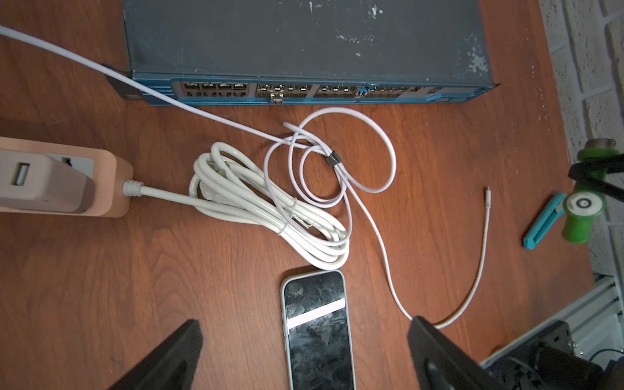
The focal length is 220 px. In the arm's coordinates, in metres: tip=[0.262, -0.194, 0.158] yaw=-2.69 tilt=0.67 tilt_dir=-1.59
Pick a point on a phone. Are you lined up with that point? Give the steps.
Phone: pixel (315, 309)
Where the gripper would land if it went straight down: (261, 266)
Offset right in the picture ≈ 0.058 m
Offset up in the picture ≈ -0.045 m
Picture right, in the arm's axes = (cos(yaw), sin(yaw)) = (cos(-2.69), sin(-2.69)) = (-0.900, -0.436)
Picture up, in the arm's axes = (-sin(yaw), cos(yaw)) = (0.436, -0.900)
Move = offset right · picture right + offset up · picture up = 0.058 · (-0.900, -0.436) + (-0.045) · (0.436, -0.900) = (-0.072, 0.015) m
New position = tip + move = (0.262, -0.194) + (-0.072, 0.015) = (0.190, -0.179) m
Distance to move = √((-0.072)² + 0.015²) = 0.074 m
Lined up (within 0.02 m)? 0.074 ≥ 0.02, so no
